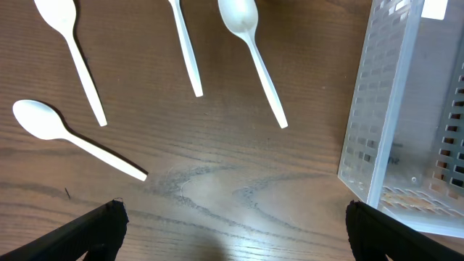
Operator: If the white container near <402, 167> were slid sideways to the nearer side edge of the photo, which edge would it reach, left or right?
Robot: right
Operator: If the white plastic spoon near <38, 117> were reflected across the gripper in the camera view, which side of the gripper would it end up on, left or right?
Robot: right
